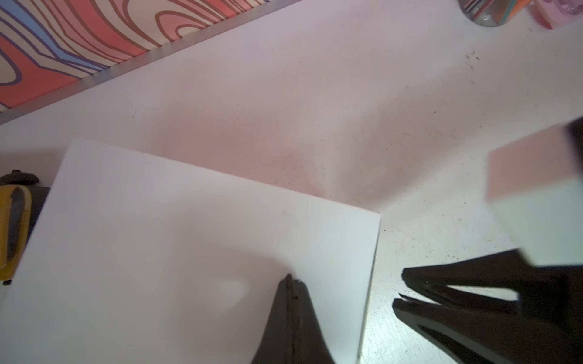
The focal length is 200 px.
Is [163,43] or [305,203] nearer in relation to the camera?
[305,203]

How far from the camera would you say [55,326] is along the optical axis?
8.9 cm

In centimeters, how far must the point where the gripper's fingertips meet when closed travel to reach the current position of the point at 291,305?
1.7

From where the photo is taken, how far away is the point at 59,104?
26.7 cm

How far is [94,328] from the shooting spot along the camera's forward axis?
0.090 metres

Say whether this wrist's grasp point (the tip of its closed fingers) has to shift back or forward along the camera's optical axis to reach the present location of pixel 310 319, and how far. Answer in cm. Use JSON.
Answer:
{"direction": "back", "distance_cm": 2.4}

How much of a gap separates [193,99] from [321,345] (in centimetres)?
28.3

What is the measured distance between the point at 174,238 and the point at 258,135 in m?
0.176

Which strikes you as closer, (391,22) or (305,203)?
(305,203)

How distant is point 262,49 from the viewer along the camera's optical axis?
0.903 ft

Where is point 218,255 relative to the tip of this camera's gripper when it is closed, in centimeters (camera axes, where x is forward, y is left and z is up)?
(0.2, 3.5, 1.7)

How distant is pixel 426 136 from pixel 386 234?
12.7 cm

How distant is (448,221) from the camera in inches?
9.59

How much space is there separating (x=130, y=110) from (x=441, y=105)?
404mm

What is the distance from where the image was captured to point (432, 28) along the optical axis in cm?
28.3

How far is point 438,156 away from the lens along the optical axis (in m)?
0.255

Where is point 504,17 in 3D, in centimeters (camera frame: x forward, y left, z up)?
(28.8, -30.0, 21.7)

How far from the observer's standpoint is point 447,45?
0.915ft

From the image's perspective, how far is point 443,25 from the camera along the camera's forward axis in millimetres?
285

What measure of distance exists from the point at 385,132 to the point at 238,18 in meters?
0.256

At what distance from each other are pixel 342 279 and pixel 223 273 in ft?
0.186

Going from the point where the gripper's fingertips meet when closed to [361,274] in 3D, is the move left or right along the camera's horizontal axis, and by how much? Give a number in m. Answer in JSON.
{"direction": "right", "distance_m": 0.034}

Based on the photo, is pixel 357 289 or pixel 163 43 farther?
pixel 163 43

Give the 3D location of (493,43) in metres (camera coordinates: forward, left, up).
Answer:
(0.281, -0.277, 0.177)

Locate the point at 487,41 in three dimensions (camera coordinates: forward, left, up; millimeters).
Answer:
(281, -270, 181)
